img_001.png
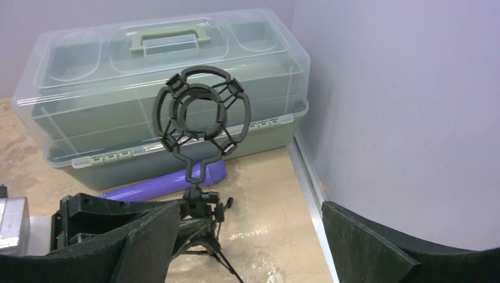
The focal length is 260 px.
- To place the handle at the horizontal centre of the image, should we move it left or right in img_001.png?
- Right
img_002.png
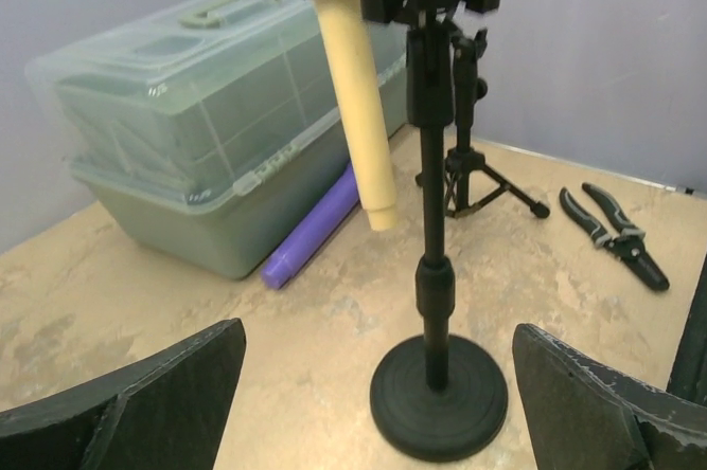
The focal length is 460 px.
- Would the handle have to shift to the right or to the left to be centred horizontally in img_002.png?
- Left
